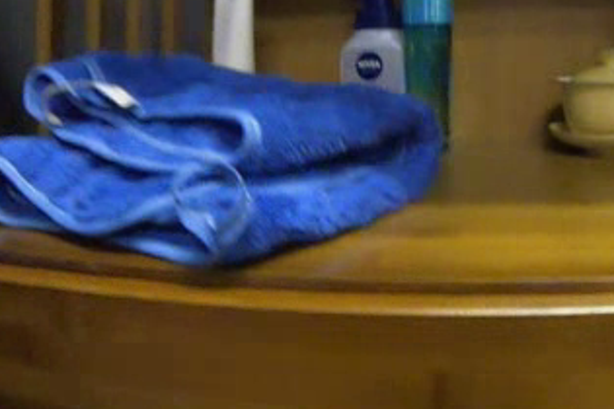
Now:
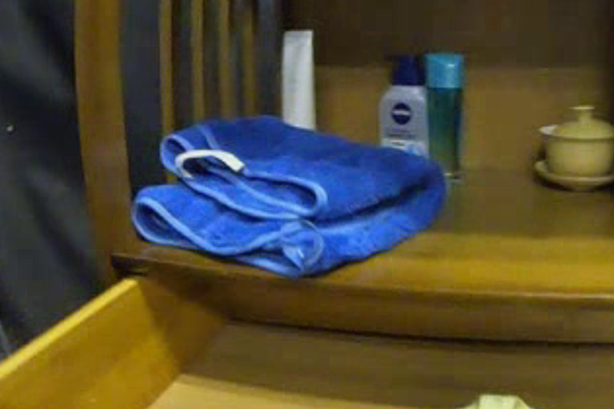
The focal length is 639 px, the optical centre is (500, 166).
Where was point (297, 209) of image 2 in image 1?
[210, 156]
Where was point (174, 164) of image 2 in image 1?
[38, 106]
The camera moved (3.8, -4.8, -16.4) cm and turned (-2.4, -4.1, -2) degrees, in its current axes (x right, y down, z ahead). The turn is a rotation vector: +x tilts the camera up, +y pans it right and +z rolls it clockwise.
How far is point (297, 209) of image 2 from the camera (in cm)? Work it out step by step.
Match in image 1: (210, 156)
Lens distortion: too large to triangulate
Depth by eye ≈ 39.7 cm
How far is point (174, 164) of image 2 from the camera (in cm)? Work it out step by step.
Match in image 1: (38, 106)
Lens distortion: too large to triangulate
Depth by eye ≈ 43.0 cm
